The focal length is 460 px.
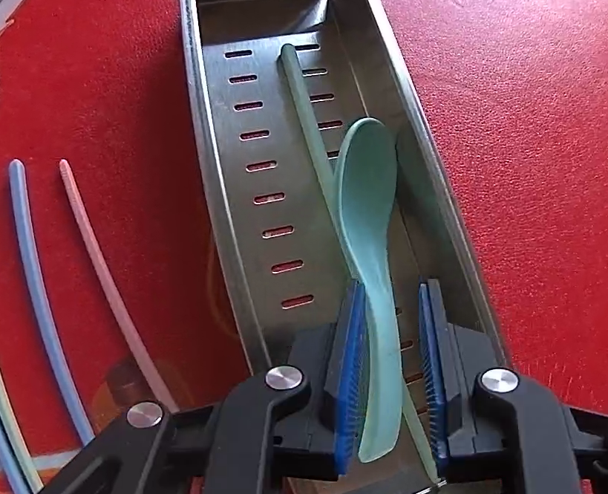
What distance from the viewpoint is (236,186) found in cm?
20.4

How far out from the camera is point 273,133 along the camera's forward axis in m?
0.212

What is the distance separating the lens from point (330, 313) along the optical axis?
19.8cm

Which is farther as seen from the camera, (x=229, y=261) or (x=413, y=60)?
(x=413, y=60)

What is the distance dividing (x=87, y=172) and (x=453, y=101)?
0.196 m

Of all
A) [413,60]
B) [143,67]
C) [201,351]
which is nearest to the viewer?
[201,351]

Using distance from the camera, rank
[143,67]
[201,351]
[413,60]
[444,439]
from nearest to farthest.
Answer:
[444,439]
[201,351]
[143,67]
[413,60]

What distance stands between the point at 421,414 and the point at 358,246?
8.2cm

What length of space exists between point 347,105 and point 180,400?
161 mm

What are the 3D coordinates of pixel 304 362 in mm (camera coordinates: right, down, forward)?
(-1, 24, 93)

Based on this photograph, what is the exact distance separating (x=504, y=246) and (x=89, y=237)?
0.200m

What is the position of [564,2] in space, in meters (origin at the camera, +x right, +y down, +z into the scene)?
(0.203, -0.191, 0.281)

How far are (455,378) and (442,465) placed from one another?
1.9 centimetres

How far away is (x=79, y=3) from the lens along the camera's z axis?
21.1cm

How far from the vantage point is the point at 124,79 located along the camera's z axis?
8.15 inches

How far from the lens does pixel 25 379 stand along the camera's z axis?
0.556 ft

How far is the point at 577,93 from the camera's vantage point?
25.8cm

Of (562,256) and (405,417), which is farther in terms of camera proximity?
(562,256)

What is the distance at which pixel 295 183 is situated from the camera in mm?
209

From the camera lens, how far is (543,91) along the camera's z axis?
0.827 feet

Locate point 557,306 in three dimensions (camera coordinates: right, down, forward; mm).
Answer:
(134, 36, 219)

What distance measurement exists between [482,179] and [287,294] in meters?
0.120

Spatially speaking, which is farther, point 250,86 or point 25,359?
point 250,86
